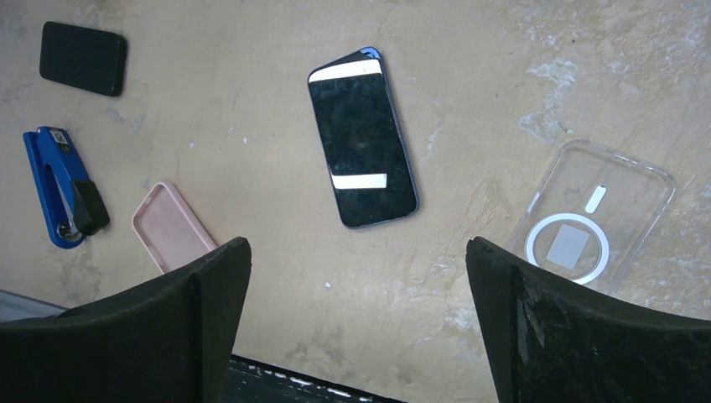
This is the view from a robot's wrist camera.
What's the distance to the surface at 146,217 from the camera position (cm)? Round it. Approximately 42 cm.
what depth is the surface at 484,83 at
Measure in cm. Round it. Close to 28 cm.
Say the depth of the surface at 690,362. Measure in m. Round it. Estimated at 0.05 m.
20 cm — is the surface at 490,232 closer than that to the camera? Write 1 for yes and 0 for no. 0
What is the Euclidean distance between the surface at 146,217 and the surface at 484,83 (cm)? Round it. About 39 cm apart.
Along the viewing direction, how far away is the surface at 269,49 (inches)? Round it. 14 in or so.
